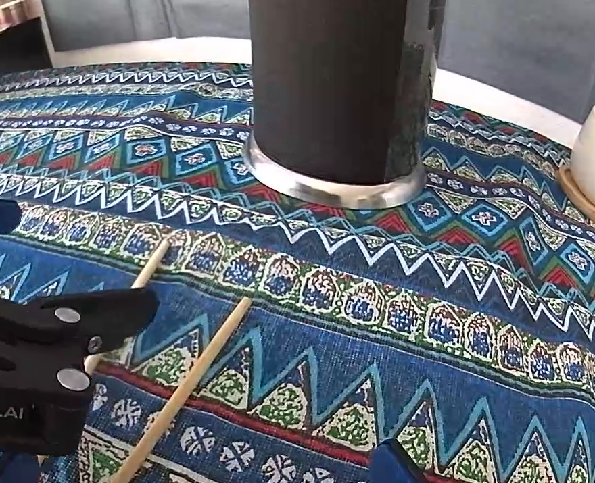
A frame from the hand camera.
[request] What is the depth value of the tan chopstick near <126, 468>?
A) 8 in
B) 4 in
C) 28 in
D) 15 in
[reply] B
[request] Need depth of the spot at <441, 215> from the camera.
A) 19 in
B) 9 in
[reply] B
[request] What's the distance from my viewpoint to the spot at <145, 342>?
A) 3 in
B) 6 in
[reply] B
[request] What's the depth to the spot at <474, 350>?
A) 14 in
B) 3 in
C) 31 in
D) 6 in
[reply] D
[request] Depth to the spot at <504, 384>, please.
A) 6 in
B) 24 in
C) 49 in
D) 12 in
[reply] A
